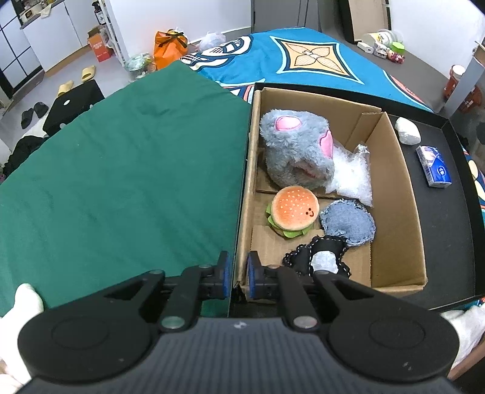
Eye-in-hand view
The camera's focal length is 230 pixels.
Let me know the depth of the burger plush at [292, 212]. 8.7 inches.
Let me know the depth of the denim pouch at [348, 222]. 8.8 inches.
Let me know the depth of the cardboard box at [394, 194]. 7.5 inches.
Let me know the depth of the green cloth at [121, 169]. 12.5 inches.
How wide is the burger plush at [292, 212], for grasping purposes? 1.9 inches.
